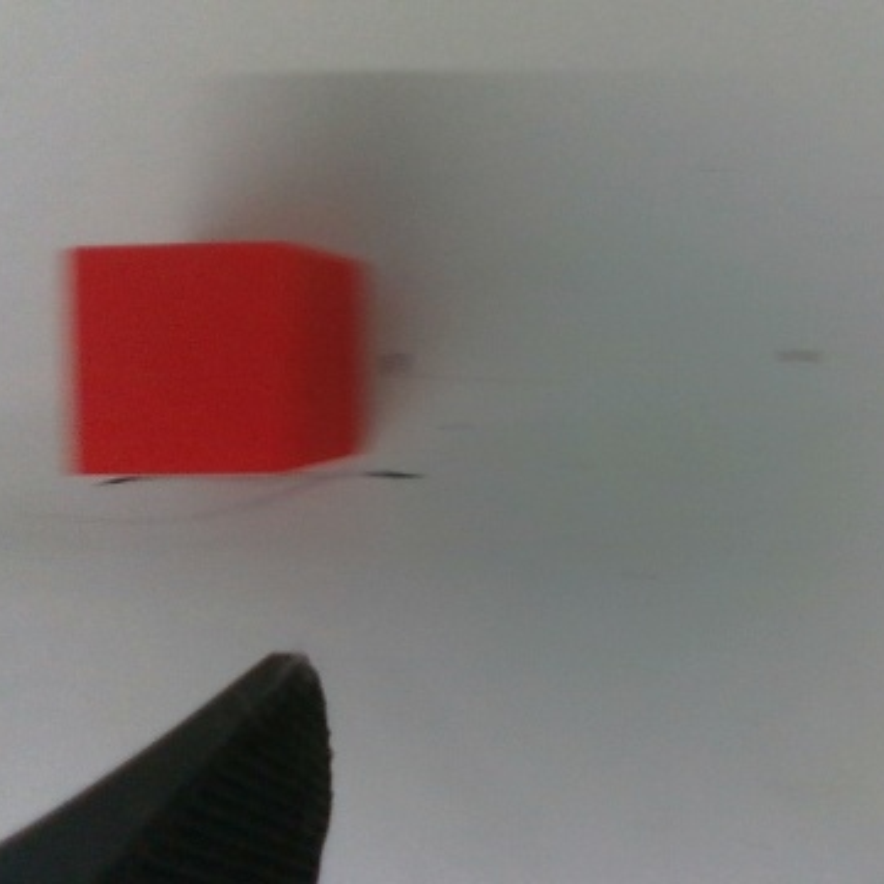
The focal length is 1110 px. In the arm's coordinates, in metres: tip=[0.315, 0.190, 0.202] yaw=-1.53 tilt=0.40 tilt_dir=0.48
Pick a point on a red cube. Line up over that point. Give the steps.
Red cube: at (217, 357)
Spot straight below the gripper: (745, 567)
Error right in the picture ≈ -0.106 m
Error up in the picture ≈ 0.048 m
Picture right, in the arm's axes = (cos(yaw), sin(yaw)) = (cos(-1.53), sin(-1.53)) = (0.041, -0.999)
Picture up, in the arm's axes = (-sin(yaw), cos(yaw)) = (0.999, 0.041)
Move = error right × picture right + error up × picture up = -0.106 × (0.041, -0.999) + 0.048 × (0.999, 0.041) = (0.044, 0.108) m
New position = tip + move = (0.315, 0.190) + (0.044, 0.108) = (0.359, 0.298) m
Distance to move = √(0.044² + 0.108²) = 0.117 m
Lined up before moving (within 0.02 m)? 0.117 ≥ 0.02, so no
